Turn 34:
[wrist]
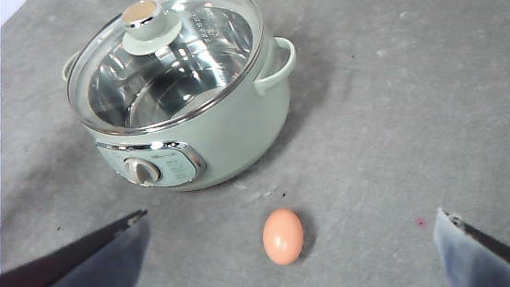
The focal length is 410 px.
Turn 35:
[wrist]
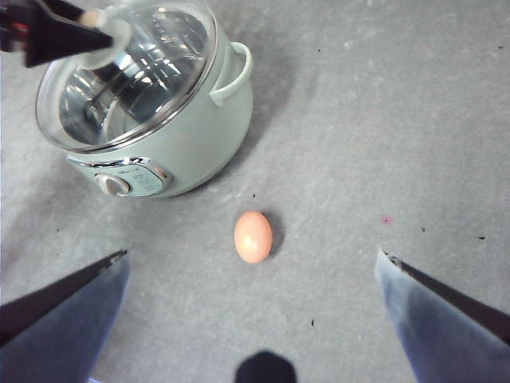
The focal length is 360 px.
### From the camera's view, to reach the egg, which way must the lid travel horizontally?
right

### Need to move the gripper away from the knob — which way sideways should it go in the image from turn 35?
right

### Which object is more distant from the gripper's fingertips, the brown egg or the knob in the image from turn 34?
knob

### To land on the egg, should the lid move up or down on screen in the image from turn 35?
down

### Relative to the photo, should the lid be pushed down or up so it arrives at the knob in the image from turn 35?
down

